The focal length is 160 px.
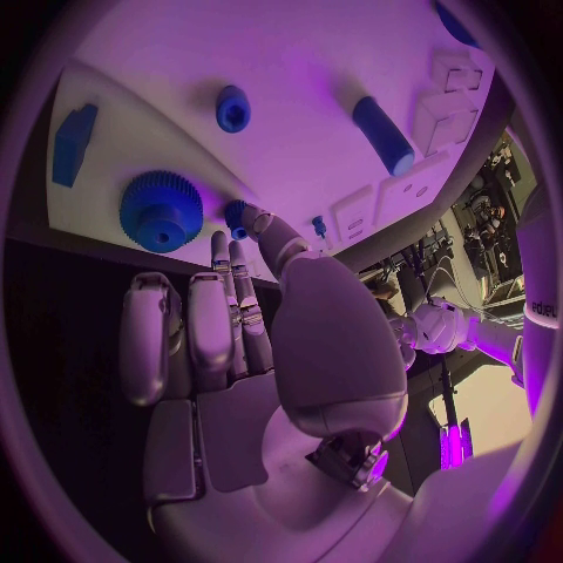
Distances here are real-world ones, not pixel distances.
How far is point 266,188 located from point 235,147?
44mm

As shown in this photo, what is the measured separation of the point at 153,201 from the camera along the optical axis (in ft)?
0.239

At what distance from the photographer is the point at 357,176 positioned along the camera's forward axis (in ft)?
0.424

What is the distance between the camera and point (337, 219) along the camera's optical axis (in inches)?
7.18

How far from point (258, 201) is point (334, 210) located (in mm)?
93

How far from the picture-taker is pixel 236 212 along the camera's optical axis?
114 mm

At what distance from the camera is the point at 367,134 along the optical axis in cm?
6.3

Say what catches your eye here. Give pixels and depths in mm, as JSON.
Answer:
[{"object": "long blue cylinder", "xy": [384, 134], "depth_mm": 54}, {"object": "blue gear", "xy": [160, 211], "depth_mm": 77}, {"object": "small blue peg", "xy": [319, 226], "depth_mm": 176}, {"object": "round blue knob", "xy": [233, 108], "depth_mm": 43}]

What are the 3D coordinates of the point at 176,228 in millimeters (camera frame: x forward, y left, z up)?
(89, 66, 28)

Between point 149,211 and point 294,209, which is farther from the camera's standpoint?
point 294,209

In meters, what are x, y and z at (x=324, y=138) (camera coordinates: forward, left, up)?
(0.081, -0.029, 0.071)

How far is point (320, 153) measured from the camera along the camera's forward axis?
3.60 inches

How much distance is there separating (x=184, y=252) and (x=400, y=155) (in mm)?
184

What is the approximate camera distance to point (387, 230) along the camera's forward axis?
29.5 cm

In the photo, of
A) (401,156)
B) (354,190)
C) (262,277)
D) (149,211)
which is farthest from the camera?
(262,277)

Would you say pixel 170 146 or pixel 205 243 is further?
pixel 205 243

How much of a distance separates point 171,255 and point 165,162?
0.313ft

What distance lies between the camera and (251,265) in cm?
22.7
